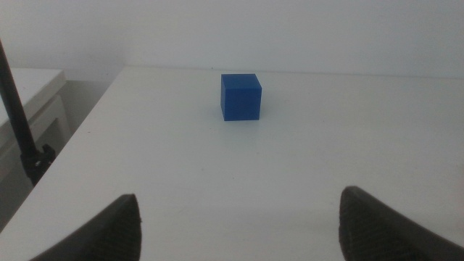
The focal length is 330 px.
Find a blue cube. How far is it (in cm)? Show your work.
Pixel: (241, 86)
Opposite edges: (241, 74), (241, 119)
Apparent size = 119 - 74 = 45 px
True size ≈ 6.7 cm
Depth = focal length × true size / apparent size = 330 × 6.7 / 45 = 49.1 cm
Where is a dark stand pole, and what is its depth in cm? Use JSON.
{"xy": [36, 160], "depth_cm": 46.6}
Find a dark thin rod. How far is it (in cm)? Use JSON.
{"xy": [9, 91], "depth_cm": 41.6}
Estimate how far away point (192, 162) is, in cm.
39.3
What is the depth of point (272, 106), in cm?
52.0
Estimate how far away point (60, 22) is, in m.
0.590
